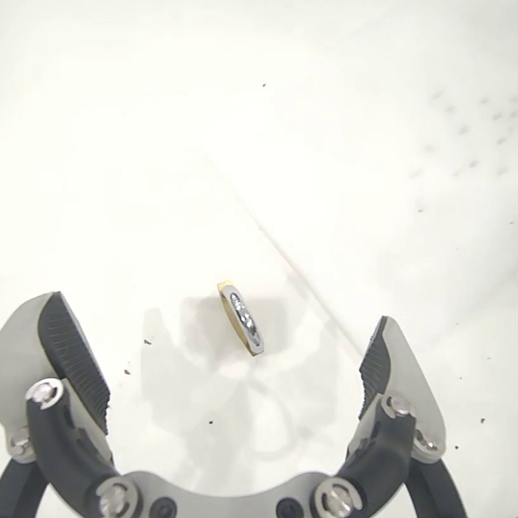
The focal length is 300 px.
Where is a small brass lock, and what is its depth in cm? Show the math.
Position in the image: (245, 322)
Edges: (222, 282), (259, 354)
Apparent span = sqrt((259 - 222)**2 + (354 - 282)**2) = 81 px
Real span ~ 5.1 cm
Distance from the camera = focal length * real span / apparent span = 300 * 5.1 / 81 = 18.9 cm
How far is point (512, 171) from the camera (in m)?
0.202
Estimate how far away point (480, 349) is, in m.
0.203
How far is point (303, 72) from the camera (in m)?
0.199
